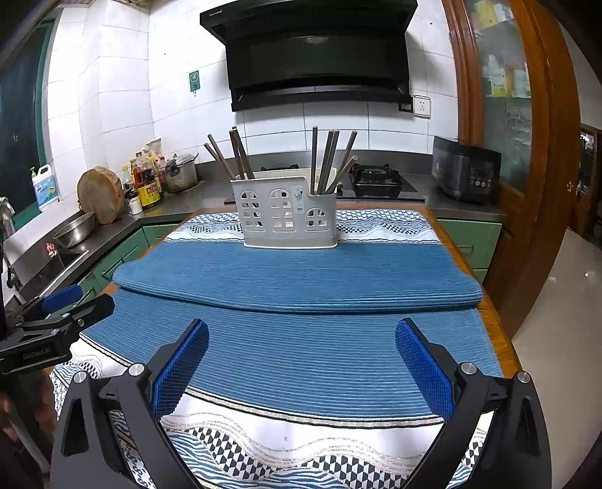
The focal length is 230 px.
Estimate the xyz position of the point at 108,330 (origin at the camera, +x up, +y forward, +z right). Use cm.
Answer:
(-13.1, 28.8, -33.8)

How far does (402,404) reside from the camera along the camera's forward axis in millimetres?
184

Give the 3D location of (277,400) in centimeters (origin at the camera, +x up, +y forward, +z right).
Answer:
(-15.0, 20.8, -2.4)

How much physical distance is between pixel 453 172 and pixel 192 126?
1.367 metres

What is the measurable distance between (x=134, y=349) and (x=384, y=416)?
34.0 cm

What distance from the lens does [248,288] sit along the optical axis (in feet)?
1.180

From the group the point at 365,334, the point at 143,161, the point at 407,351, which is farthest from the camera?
the point at 143,161

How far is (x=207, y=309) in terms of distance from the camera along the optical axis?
0.334 meters

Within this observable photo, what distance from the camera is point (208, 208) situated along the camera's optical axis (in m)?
0.775

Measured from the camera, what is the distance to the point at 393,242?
43.9 cm

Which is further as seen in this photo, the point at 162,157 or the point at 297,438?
the point at 162,157

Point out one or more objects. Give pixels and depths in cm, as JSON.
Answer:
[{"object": "blue cloth", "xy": [301, 357], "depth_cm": 25.3}, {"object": "white holder", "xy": [288, 214], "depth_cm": 41.9}]

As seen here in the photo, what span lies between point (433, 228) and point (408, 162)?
0.746 metres

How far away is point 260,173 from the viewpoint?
44.6 cm

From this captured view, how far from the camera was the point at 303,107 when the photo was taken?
101.0 cm

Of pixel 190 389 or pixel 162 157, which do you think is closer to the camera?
pixel 190 389

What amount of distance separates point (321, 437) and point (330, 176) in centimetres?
40.1

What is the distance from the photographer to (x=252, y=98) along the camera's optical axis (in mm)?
962
